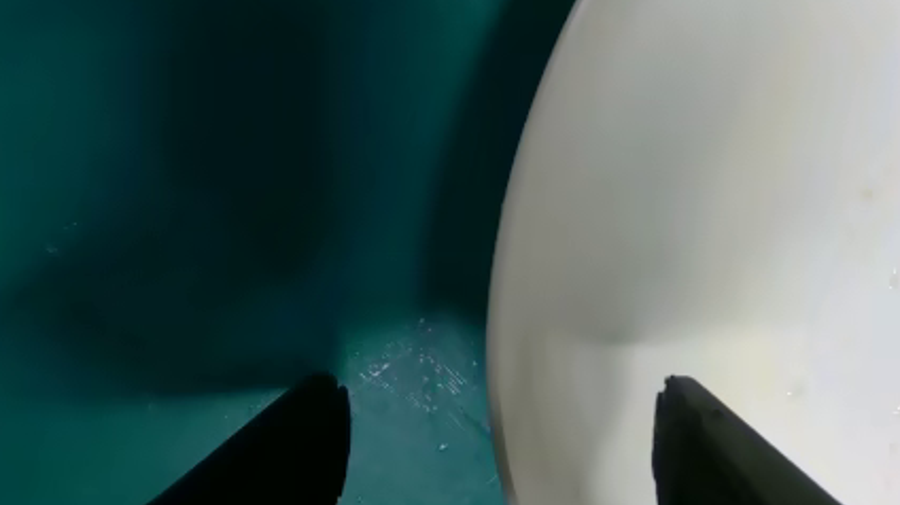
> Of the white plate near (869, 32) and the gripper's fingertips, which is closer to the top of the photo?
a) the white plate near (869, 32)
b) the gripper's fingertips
a)
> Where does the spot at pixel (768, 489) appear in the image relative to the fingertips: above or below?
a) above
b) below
b)
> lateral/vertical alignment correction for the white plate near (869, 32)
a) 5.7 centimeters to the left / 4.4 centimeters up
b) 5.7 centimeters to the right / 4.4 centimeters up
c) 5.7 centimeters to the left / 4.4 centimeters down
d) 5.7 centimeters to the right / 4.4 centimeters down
b)
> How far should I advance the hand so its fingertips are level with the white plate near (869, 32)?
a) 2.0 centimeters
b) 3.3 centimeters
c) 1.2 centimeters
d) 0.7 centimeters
b)
